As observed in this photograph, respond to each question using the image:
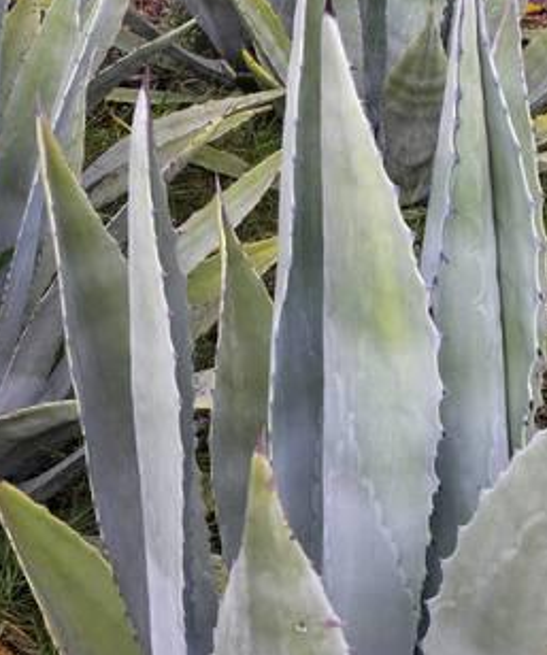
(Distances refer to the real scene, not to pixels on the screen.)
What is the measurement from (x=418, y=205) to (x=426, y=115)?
24 cm

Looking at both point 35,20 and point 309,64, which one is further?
point 35,20

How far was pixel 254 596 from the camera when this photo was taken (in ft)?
2.89

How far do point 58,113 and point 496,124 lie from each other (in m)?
0.88

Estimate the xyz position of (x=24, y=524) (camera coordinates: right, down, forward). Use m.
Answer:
(-0.20, 0.16, 1.18)

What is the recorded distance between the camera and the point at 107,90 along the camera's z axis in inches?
102

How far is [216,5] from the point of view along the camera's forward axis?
9.77ft

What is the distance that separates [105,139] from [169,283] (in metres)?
1.88

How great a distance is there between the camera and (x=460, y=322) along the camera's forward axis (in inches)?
40.7

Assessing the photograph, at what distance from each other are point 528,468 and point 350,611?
0.85 ft

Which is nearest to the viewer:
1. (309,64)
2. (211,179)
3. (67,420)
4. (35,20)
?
(309,64)

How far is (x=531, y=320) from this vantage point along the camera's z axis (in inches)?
40.9

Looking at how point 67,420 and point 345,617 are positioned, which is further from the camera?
point 67,420

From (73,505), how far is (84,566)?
29.8 inches

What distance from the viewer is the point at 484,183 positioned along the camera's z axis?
100 centimetres

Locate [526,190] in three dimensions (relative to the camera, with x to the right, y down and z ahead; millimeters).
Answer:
(171, -93, 991)

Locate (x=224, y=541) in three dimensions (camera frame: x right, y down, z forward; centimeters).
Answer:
(-4, 17, 117)

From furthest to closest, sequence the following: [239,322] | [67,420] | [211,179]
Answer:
[211,179], [67,420], [239,322]

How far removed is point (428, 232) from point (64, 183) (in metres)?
0.28

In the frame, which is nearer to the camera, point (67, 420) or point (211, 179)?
point (67, 420)

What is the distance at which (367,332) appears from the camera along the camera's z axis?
939mm

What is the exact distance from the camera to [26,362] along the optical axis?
1.77 metres

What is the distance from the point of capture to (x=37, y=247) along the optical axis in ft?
5.78
